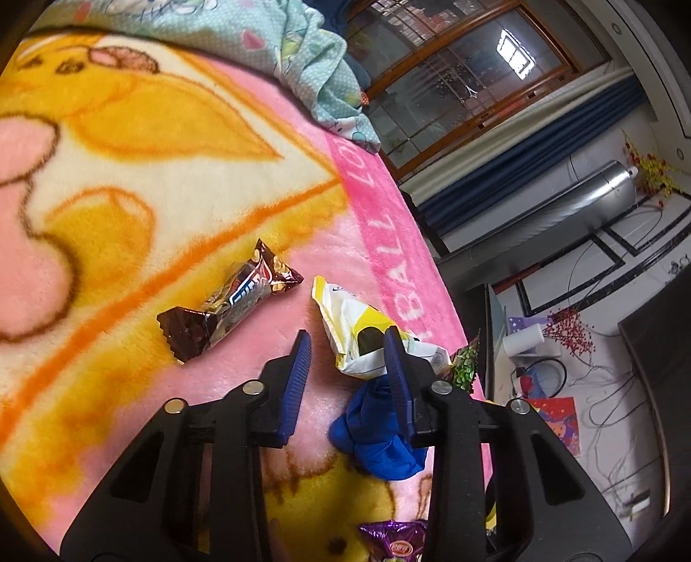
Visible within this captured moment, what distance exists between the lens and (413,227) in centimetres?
33.8

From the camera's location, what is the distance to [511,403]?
6.4 centimetres

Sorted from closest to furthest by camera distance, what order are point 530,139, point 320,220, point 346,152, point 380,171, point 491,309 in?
point 320,220
point 346,152
point 380,171
point 491,309
point 530,139

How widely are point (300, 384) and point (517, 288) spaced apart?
2.061 metres

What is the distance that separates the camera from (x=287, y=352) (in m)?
0.125

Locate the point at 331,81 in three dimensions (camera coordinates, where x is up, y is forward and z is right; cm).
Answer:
(24.6, 27.3, -1.7)

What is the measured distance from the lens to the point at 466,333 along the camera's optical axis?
1.083 m

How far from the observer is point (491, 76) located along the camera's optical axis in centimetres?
151.6

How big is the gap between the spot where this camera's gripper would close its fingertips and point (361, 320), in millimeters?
16

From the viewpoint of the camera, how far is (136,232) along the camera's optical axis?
0.294 ft

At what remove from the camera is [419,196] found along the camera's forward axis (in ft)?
6.452

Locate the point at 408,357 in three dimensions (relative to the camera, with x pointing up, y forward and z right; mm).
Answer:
(-31, 95, 24)

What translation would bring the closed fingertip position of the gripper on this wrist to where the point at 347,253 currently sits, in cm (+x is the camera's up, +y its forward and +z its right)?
(5.2, 7.2, 0.2)

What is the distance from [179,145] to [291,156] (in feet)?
0.330

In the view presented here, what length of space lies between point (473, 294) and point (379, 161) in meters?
1.150

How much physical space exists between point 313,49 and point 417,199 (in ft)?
6.188

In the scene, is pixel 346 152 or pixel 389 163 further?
pixel 389 163

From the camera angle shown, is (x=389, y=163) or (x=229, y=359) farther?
(x=389, y=163)

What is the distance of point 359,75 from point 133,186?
6.809 ft

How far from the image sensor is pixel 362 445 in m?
0.116

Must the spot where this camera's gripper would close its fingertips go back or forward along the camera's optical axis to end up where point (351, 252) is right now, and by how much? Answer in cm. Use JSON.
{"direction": "forward", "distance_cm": 7.6}

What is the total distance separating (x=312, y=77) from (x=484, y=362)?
989 millimetres

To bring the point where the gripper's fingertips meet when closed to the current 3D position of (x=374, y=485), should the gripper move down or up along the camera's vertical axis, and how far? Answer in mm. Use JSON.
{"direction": "down", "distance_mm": 87}

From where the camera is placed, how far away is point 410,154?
2138mm

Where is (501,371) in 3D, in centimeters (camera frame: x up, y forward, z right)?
(-36.9, 84.7, 60.0)

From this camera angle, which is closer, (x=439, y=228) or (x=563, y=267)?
(x=563, y=267)

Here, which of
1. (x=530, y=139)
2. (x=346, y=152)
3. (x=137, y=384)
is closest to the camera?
(x=137, y=384)
